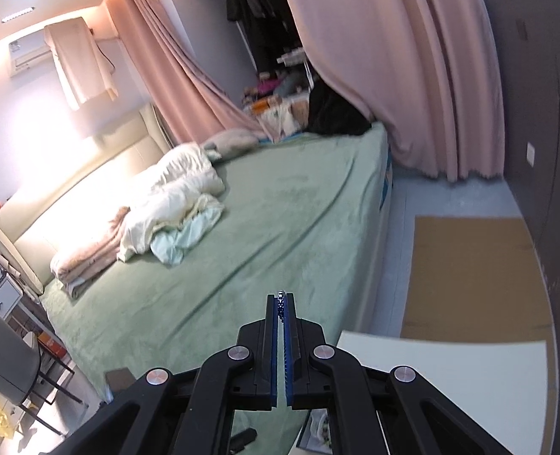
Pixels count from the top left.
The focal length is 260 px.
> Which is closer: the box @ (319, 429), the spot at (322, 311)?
the box @ (319, 429)
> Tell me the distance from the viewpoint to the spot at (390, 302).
995 mm
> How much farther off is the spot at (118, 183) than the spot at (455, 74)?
911 mm
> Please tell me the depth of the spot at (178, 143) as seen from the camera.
2309 mm
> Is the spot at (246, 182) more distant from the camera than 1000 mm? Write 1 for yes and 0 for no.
1
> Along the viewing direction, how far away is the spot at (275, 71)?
2337 mm
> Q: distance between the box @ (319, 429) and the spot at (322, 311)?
278 mm
